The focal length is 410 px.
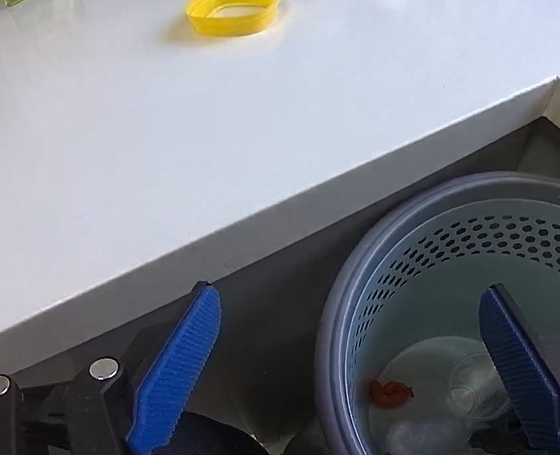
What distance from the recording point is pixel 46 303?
162mm

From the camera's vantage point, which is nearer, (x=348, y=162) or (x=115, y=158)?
(x=348, y=162)

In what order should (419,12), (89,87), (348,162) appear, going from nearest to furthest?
(348,162) < (89,87) < (419,12)

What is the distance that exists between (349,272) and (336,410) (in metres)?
0.081

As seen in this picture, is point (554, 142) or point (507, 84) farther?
point (554, 142)

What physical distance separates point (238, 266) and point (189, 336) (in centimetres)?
10.1

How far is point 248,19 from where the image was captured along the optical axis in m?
0.265

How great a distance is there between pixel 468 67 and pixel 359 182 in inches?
4.77

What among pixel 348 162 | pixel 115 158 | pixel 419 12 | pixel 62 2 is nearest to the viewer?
pixel 348 162

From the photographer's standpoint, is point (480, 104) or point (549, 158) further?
point (549, 158)

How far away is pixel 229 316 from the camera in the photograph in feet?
0.833

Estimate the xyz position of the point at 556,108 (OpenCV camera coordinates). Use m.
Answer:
(0.199, -0.084, 0.236)

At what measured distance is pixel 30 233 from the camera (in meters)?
0.187

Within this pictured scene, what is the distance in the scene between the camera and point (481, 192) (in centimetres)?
25.7

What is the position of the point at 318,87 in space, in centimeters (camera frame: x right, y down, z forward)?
(2.2, -8.3, 23.0)

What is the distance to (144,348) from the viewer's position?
93 mm

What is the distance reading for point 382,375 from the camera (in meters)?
0.436

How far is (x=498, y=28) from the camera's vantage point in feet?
0.868

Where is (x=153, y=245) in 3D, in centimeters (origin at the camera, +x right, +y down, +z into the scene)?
(-5.6, 0.9, 17.5)

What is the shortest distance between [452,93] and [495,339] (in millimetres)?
170

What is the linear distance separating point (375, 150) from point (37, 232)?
18.1 cm

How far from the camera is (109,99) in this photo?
247 mm

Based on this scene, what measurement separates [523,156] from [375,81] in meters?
0.180
